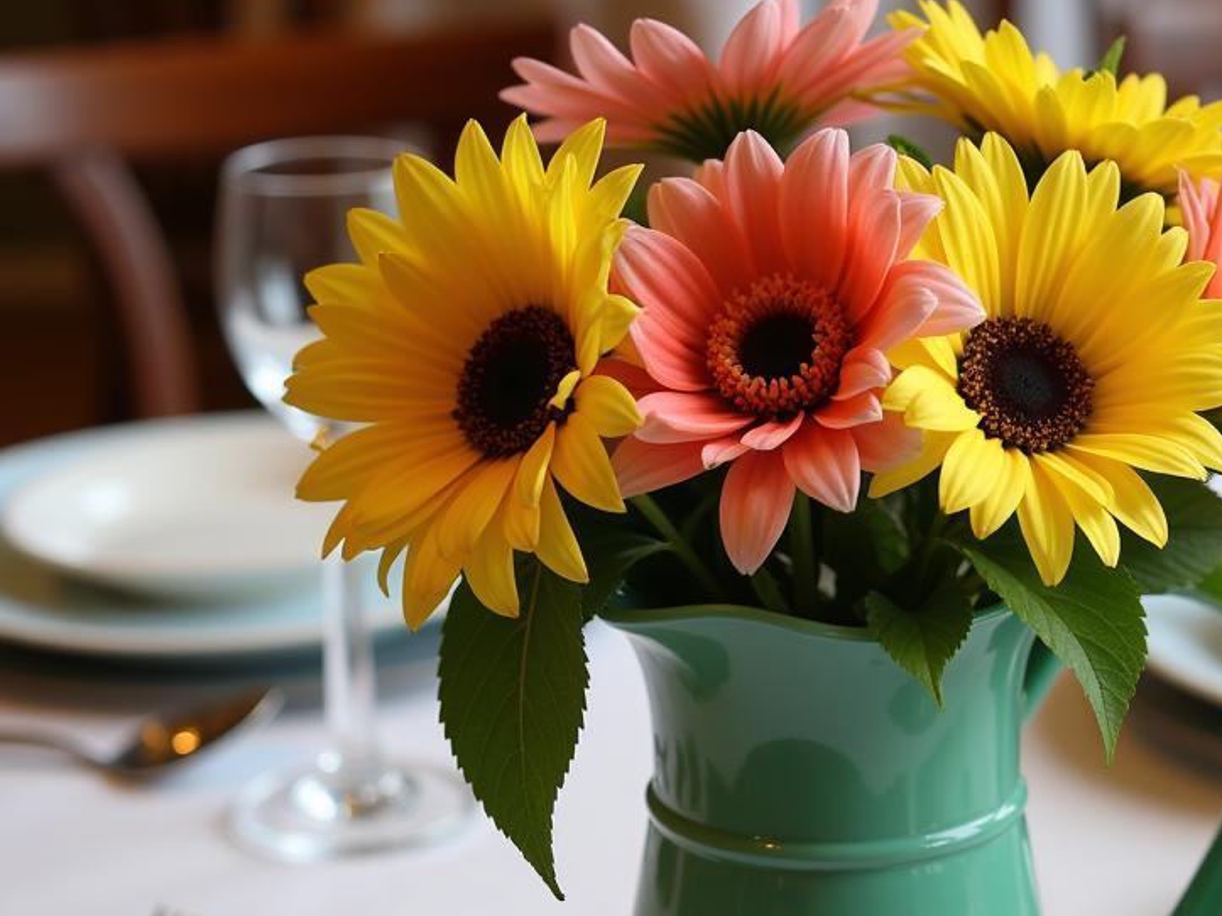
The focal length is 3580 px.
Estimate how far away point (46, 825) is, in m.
1.181
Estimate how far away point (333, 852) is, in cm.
116.1
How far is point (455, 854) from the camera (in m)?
1.162
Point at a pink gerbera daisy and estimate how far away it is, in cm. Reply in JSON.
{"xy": [780, 327], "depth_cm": 72.5}
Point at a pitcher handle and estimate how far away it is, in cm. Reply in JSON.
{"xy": [1202, 896], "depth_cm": 84.1}
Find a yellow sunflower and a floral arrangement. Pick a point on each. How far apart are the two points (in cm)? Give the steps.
Yellow sunflower: at (472, 367), depth ≈ 73.7 cm
Floral arrangement: at (835, 362), depth ≈ 71.4 cm
Offset across the image ≈ 7.5 cm
Depth offset = 73.7 − 71.4 = 2.3 cm
Total distance = √(offset across the image² + depth offset²) = √(7.5² + 2.3²) = 7.8 cm
